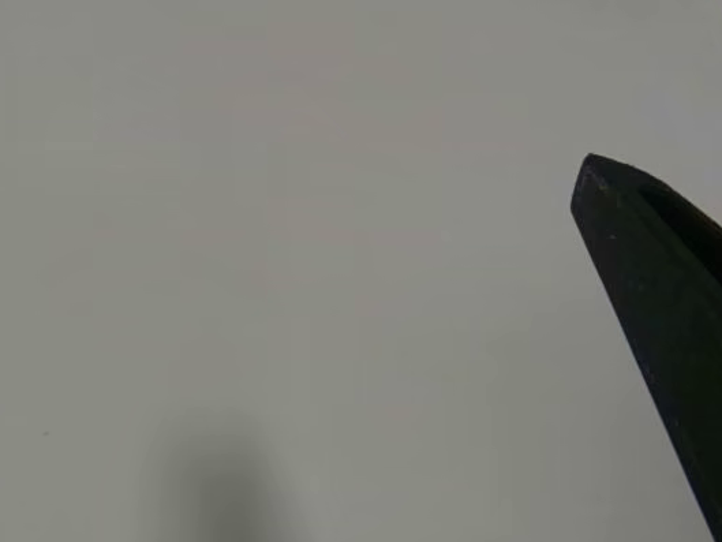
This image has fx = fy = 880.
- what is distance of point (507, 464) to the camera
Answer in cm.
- That's 25.4 centimeters.
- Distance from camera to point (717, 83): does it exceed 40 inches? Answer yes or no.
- No
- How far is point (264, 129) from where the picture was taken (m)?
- Roughly 0.338 meters.
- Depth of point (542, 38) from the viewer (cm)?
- I'd say 40.2 centimeters.
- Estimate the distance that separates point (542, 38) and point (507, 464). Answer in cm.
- 21.6 centimeters
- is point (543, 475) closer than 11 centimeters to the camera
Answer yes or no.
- No
